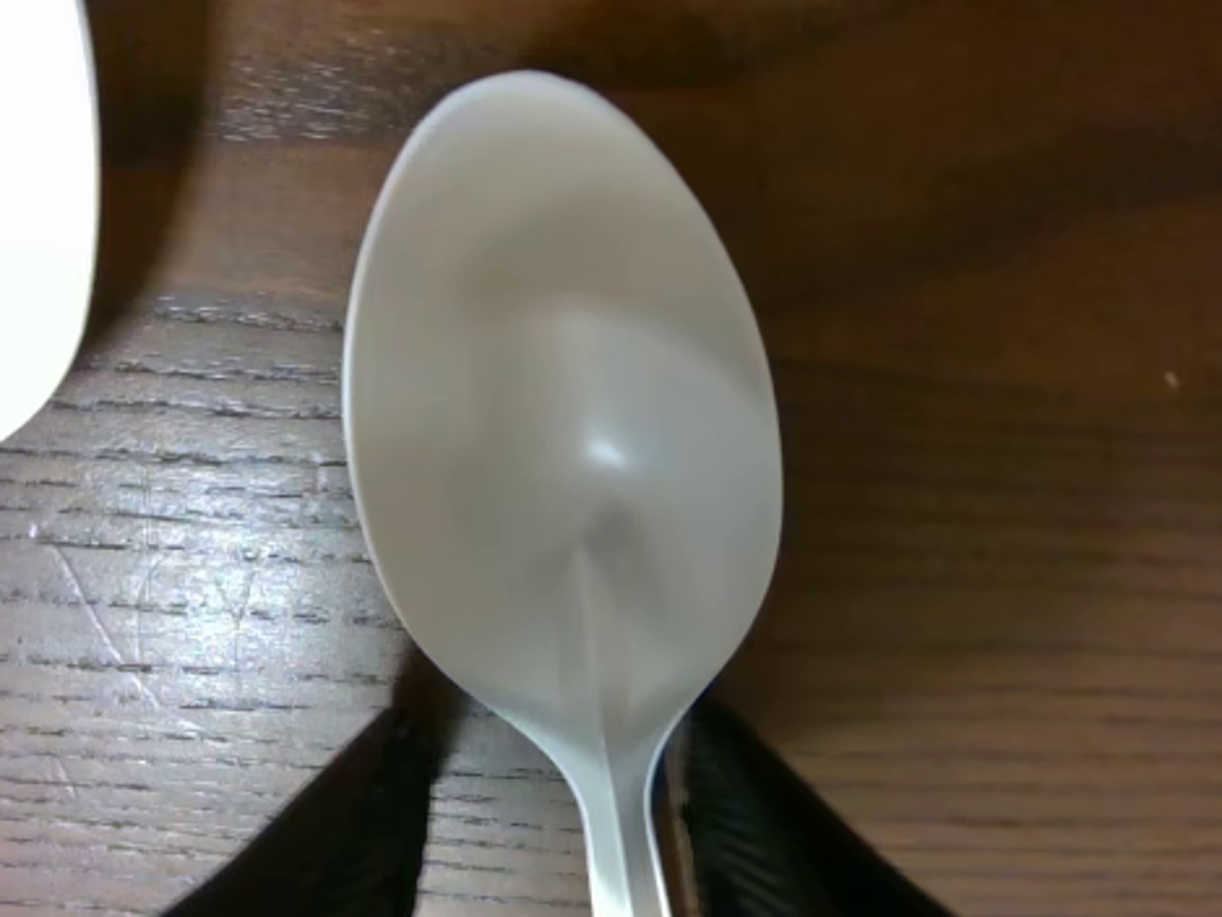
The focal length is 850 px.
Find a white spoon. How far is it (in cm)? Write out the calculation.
Position in the image: (564, 441)
Endpoints: (368, 535), (781, 476)
Span in the image = √((781 − 368)² + (535 − 476)²) = 417 px
True span ≈ 4.1 cm
Distance from the camera = focal length × true span / span in the image = 850 × 4.1 / 417 = 8.4 cm
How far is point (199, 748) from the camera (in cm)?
9.7
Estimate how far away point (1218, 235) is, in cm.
7.7
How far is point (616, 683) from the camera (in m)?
0.09
